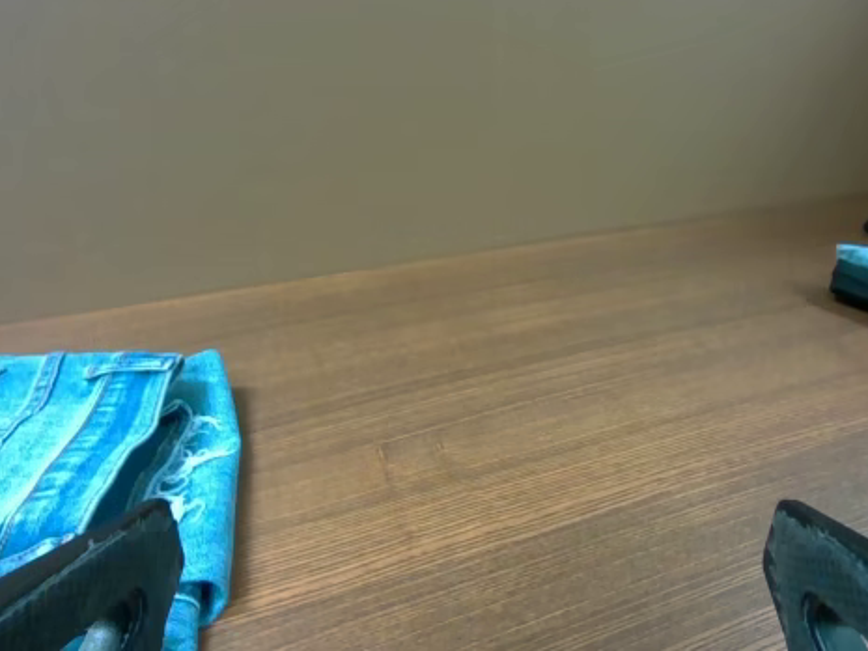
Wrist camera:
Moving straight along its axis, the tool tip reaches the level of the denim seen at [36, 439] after 178 millimetres.
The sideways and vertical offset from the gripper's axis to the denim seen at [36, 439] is 228 millimetres left and 120 millimetres down.
